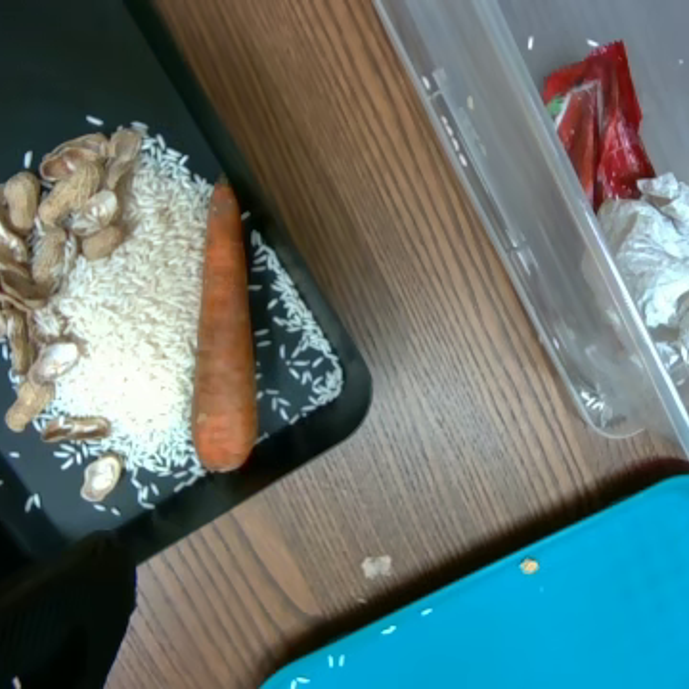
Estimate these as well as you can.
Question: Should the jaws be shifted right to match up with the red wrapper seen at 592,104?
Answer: Yes.

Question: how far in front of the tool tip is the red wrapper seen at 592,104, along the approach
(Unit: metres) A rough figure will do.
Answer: About 0.24 m.

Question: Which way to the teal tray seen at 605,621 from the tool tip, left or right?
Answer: Right.

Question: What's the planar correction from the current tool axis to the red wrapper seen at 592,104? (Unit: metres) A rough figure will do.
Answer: Right 0.07 m, up 0.05 m.

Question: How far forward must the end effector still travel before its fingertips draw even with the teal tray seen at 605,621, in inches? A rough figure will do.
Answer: About 7 in.

